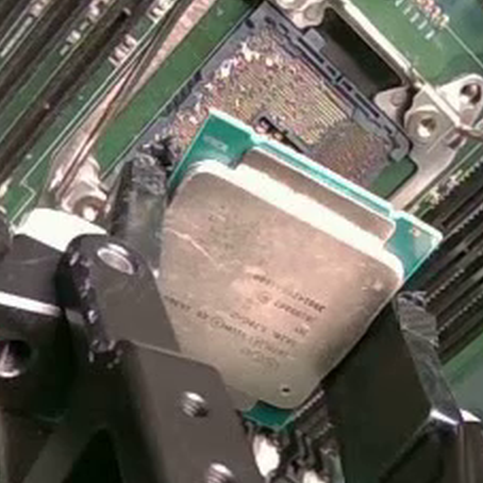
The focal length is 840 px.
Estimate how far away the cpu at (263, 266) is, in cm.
14.3
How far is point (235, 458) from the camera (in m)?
0.085
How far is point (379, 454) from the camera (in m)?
0.130
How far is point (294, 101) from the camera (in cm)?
20.2
